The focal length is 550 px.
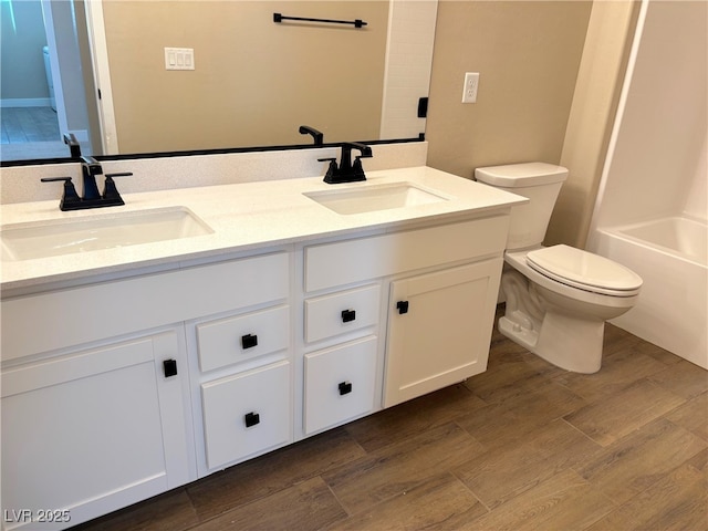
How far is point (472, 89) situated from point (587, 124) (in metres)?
0.72

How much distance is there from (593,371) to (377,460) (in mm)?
1154

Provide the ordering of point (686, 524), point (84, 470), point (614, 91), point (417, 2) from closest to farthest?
point (84, 470) < point (686, 524) < point (417, 2) < point (614, 91)

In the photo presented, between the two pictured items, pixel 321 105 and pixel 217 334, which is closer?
pixel 217 334

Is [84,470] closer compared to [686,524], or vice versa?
[84,470]

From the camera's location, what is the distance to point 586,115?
2684mm

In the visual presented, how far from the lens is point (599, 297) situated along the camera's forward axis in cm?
219

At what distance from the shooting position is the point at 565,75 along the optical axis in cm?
263

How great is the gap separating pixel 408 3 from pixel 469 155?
719 mm

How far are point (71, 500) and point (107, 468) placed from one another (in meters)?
0.11

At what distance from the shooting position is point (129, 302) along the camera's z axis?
128 centimetres

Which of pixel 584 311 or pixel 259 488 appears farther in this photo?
pixel 584 311

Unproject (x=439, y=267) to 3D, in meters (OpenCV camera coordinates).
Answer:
(0.29, 0.01, 1.82)

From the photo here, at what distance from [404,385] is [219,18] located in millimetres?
1347

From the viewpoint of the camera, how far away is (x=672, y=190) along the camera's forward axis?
2.99m

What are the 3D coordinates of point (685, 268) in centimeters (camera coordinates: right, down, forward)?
(149, 1, 247)

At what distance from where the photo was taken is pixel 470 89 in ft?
7.68

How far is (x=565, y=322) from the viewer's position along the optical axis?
2424mm

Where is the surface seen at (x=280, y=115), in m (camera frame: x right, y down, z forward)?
(-0.25, -0.52, 1.89)

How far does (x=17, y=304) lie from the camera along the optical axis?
1150 mm

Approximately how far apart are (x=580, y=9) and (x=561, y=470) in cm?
203

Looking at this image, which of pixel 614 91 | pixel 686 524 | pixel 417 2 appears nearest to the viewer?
pixel 686 524

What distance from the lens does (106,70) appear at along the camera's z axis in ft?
5.17
